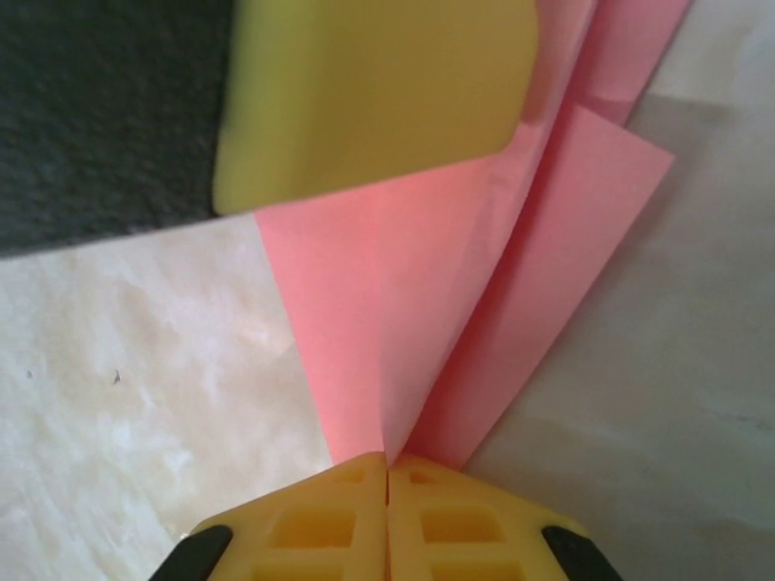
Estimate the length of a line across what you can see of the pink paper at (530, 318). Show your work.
Physical size ≈ 5.9 cm
Edge pixels: (463, 462), (620, 128)
Apparent size = √((620 − 463)² + (462 − 128)²) = 369 px
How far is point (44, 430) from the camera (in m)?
0.19
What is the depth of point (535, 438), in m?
0.08
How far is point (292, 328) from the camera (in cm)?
10.5
